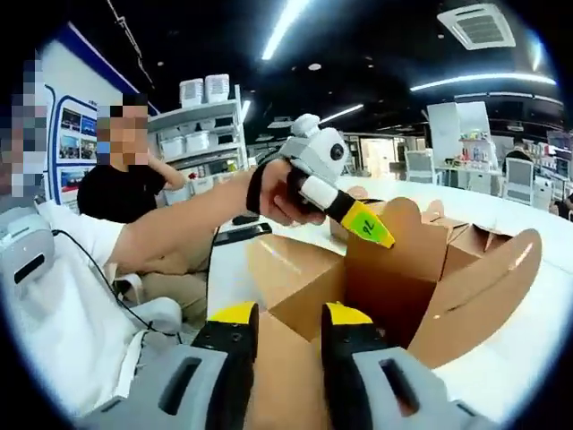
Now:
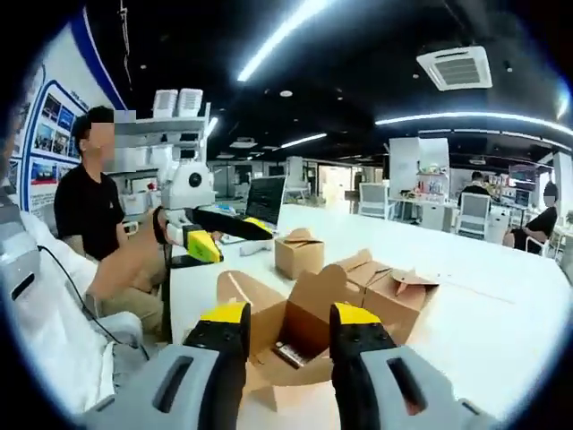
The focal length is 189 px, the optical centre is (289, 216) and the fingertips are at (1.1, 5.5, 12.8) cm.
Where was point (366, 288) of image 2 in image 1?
[449, 245]
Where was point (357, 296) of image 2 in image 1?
[440, 253]
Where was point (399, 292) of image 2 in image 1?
[488, 246]
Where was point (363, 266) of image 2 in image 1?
[437, 221]
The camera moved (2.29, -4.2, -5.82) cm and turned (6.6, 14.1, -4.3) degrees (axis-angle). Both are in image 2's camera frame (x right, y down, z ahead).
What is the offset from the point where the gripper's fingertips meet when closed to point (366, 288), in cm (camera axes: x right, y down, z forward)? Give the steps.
In image 1: (449, 245)
Lens distortion: too large to triangulate
Estimated depth: about 25.0 cm
Right of the camera: about 11.5 cm
Down from the camera: about 10.8 cm
From the fingertips = (right, down, depth) - fingertips = (11.5, 10.8, 25.0) - (1.1, 5.5, 12.8) = (10.4, 5.3, 12.2) cm
Would closing now pinch that exact spot? no
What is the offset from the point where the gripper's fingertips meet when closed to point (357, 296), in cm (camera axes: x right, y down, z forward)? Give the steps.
In image 1: (440, 253)
Lens distortion: too large to triangulate
Estimated depth: about 26.4 cm
Right of the camera: about 10.7 cm
Down from the camera: about 12.7 cm
From the fingertips = (right, down, depth) - fingertips = (10.7, 12.7, 26.4) - (1.1, 5.5, 12.8) = (9.6, 7.2, 13.6) cm
Would closing now pinch that exact spot? no
